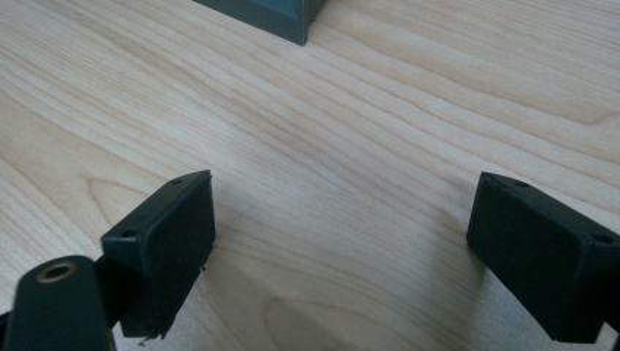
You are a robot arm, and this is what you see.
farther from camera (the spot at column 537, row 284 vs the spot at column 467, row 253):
the spot at column 467, row 253
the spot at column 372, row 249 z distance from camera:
10 cm
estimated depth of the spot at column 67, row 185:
11 cm
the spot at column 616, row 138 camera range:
12 cm
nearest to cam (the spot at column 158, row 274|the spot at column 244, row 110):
the spot at column 158, row 274
